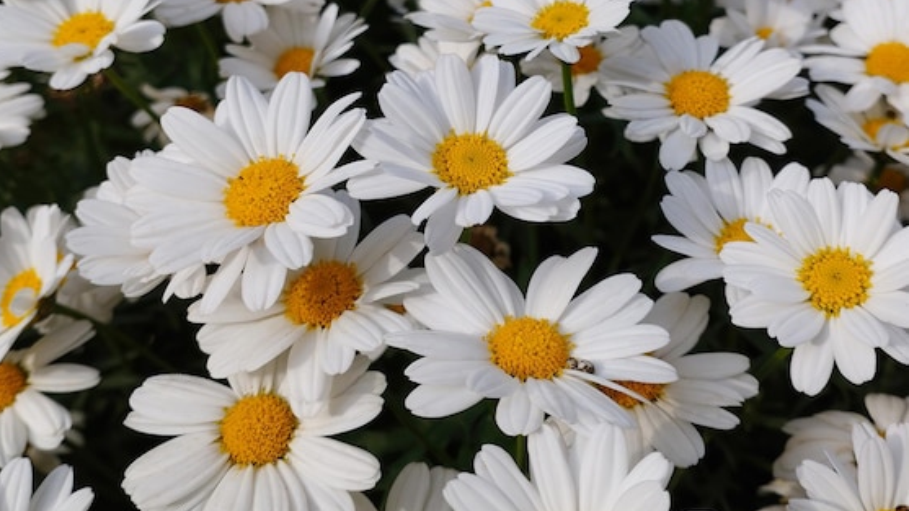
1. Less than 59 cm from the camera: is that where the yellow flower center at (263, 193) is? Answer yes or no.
yes
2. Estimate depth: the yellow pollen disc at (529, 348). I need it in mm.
283 mm
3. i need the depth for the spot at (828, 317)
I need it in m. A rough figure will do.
0.29 m
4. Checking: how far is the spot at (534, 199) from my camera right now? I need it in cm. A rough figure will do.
28 cm
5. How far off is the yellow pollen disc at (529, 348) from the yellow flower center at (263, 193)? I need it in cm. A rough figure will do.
6 cm
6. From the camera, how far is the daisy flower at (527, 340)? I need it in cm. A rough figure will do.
28 cm
